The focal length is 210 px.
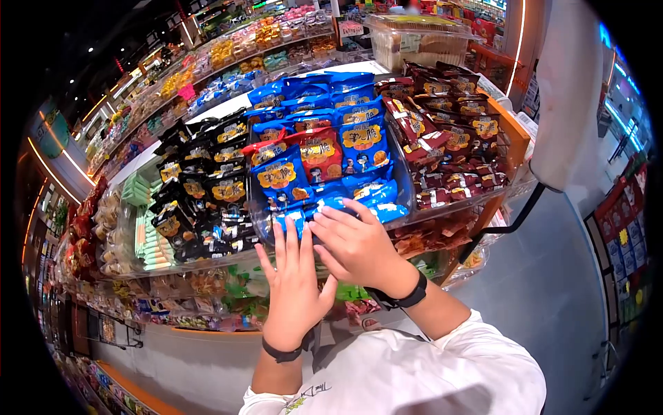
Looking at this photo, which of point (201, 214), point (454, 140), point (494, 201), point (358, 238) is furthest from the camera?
point (494, 201)

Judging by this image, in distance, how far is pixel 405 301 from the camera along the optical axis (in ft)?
0.97

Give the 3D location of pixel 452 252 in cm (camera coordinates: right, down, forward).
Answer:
(46.8, 17.2, 77.1)

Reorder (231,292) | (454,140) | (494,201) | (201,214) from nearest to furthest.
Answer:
(454,140) → (201,214) → (494,201) → (231,292)

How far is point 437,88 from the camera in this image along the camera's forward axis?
33.4 centimetres

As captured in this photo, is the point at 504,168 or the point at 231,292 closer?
the point at 504,168

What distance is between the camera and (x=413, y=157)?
0.29 meters

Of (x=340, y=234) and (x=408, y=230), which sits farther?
(x=408, y=230)

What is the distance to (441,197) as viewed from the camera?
34.4cm

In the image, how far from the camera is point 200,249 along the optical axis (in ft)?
1.19

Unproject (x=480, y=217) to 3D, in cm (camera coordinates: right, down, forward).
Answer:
(40.7, 2.0, 51.2)

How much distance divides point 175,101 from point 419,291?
3054 mm

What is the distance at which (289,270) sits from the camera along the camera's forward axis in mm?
302

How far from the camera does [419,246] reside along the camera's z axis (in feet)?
1.65

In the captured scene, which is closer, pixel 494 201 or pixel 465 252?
pixel 494 201

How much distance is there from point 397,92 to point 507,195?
0.40 meters

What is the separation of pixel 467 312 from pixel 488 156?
31.7 cm

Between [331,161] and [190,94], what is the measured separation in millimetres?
2413

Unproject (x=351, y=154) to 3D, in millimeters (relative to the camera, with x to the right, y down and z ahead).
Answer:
(20, -92, 336)

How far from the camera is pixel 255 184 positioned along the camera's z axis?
0.35 m

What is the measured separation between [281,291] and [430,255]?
27.24 inches

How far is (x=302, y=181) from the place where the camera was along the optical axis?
1.098ft

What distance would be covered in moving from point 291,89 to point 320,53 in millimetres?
1916
